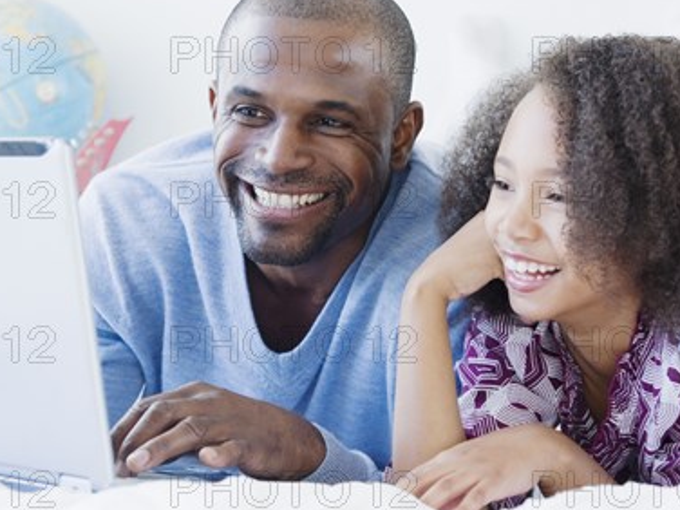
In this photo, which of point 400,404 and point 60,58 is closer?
point 400,404

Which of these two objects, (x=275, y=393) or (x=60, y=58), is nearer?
(x=275, y=393)

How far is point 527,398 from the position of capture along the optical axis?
1.25 m

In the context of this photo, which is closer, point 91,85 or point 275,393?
point 275,393

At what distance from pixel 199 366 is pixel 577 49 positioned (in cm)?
53

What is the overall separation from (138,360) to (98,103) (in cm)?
127

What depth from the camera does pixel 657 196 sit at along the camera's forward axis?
1.12 meters

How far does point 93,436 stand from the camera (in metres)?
0.94

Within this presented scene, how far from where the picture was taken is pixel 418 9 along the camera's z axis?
8.53 feet

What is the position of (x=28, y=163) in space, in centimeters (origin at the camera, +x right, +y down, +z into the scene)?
(-20, -6, 89)

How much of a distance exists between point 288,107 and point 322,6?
11cm

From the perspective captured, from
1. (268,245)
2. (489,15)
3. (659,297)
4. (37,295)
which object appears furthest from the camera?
(489,15)

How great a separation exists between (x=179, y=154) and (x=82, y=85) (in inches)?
40.3

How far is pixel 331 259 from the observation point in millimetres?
1472

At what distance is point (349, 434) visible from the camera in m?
1.45

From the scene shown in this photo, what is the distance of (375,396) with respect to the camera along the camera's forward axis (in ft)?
4.68

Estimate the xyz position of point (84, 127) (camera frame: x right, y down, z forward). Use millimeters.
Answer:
(-486, -242, 2644)

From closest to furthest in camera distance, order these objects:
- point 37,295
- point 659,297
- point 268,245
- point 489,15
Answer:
point 37,295 → point 659,297 → point 268,245 → point 489,15

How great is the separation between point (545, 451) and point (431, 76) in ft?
5.09

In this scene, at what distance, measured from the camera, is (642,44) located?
3.87ft

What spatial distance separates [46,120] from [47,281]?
1.72 m

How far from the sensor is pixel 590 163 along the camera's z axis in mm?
1108

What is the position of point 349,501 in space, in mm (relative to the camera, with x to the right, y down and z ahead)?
(6, 153, 861)
